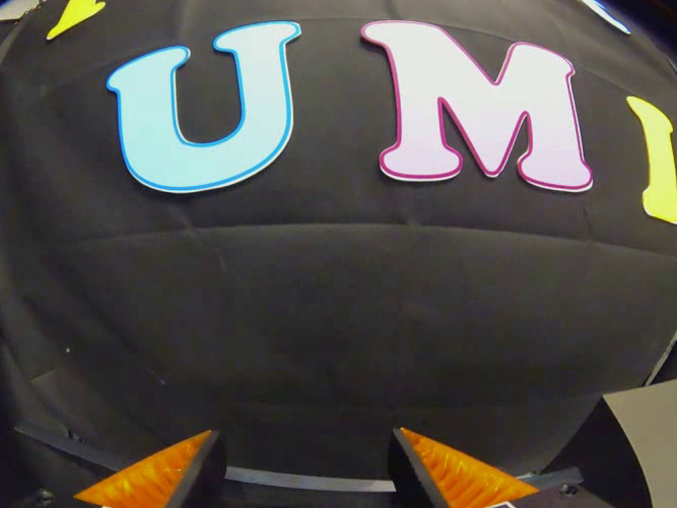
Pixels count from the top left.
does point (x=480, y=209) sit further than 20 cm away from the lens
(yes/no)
Yes.
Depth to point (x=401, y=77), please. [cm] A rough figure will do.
About 41 cm.
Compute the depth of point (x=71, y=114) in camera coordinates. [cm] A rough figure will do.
About 41 cm.
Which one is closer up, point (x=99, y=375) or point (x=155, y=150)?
Point (x=155, y=150).
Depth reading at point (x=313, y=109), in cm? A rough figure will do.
About 42 cm.
